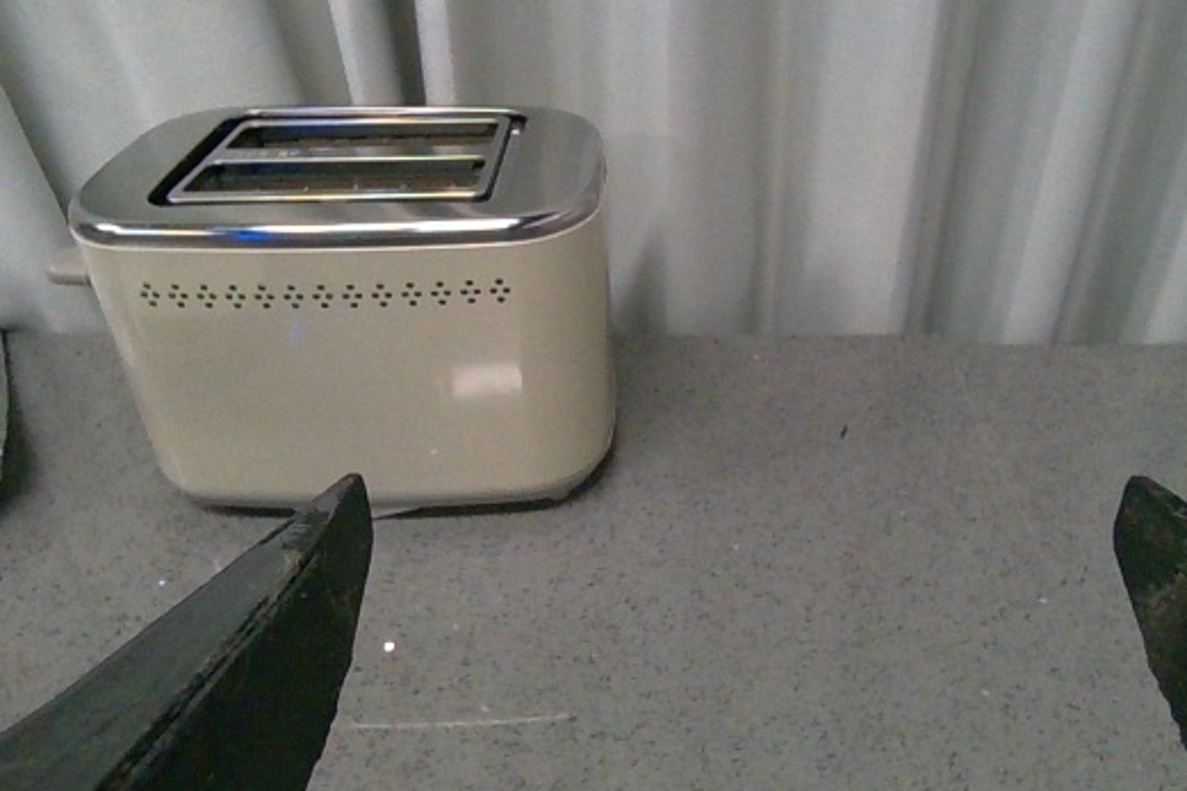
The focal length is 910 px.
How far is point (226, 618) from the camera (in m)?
0.074
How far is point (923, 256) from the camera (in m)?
0.633
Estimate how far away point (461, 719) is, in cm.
38.5
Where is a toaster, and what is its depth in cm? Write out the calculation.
Pixel: (342, 290)
Opposite edges: (106, 317), (607, 302)
Apparent span = √((607 - 106)² + (317 - 302)²) = 501 px
Real span ≈ 23.6 cm
Distance = focal length · real span / apparent span = 910 · 23.6 / 501 = 42.9 cm
